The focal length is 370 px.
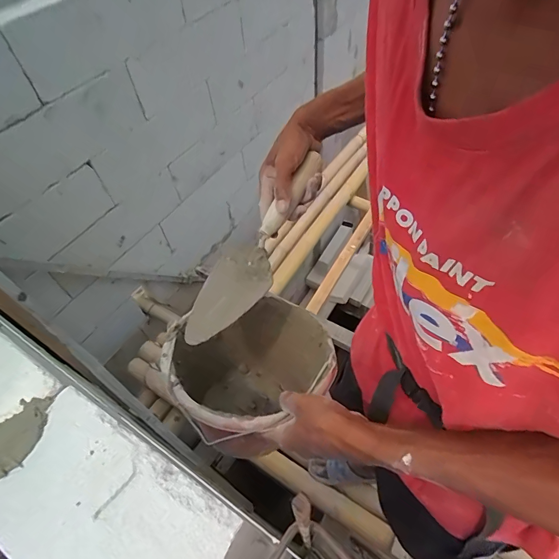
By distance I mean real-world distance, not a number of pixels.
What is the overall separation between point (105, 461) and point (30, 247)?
1.043m

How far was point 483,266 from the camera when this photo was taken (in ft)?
0.608

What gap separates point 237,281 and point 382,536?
0.913 m

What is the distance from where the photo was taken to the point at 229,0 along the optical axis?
1.468 m

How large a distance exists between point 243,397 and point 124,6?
1231 millimetres

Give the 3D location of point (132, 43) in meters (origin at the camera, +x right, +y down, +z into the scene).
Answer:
(-0.473, -0.761, 1.185)

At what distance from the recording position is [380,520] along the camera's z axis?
3.382 feet

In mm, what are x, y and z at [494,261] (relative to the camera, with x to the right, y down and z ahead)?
(104, -9, 178)

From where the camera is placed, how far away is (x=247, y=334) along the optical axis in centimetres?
63.5

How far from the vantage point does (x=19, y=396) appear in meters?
0.304

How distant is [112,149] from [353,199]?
1.232m

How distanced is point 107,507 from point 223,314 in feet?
0.886

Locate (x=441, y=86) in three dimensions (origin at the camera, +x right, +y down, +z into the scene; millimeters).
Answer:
(81, -97, 185)

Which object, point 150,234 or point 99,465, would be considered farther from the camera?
point 150,234

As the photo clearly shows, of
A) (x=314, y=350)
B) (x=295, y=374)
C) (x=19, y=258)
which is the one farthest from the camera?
(x=19, y=258)

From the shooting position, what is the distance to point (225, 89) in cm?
159.6

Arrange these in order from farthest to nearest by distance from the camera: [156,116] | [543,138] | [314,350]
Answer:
[156,116]
[314,350]
[543,138]

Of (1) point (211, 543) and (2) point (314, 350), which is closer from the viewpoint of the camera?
(1) point (211, 543)

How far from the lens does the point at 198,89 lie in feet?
4.884

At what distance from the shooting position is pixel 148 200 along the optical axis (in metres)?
1.443

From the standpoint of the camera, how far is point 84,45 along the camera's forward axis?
1018mm

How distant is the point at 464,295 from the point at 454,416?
15.4 centimetres

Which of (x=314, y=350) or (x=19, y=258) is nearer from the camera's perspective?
(x=314, y=350)
